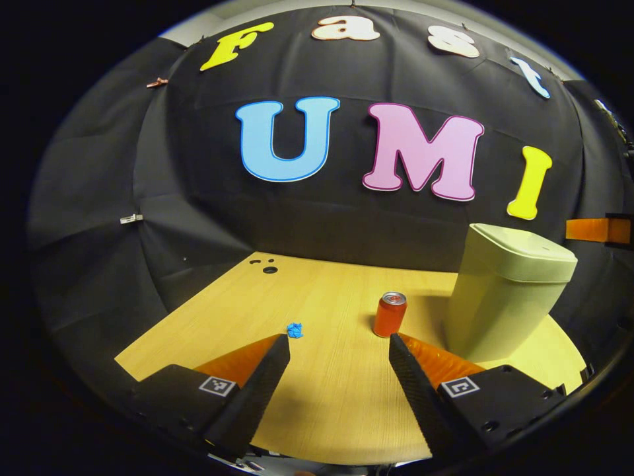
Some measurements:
front-most of the point at column 253, row 102, the point at column 173, row 184 ... The point at column 253, row 102
camera range to the point at column 387, row 237 ... 653 mm
the point at column 393, row 188 distance from viewpoint ... 571 mm
line length the point at column 441, row 226 to the point at column 284, row 151 ... 551 mm
the point at column 180, row 227 distance from lens ... 711 mm
